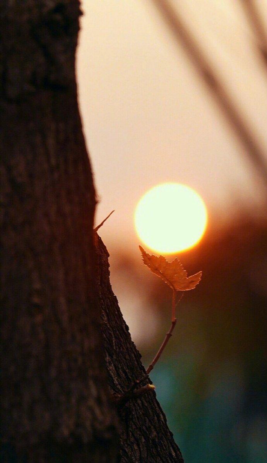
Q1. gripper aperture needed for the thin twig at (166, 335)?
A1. About 0.4 cm

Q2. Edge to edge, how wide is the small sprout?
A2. About 3.9 cm

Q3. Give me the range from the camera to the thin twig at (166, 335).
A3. About 52.0 cm

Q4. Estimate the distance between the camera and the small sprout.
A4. About 53.2 cm

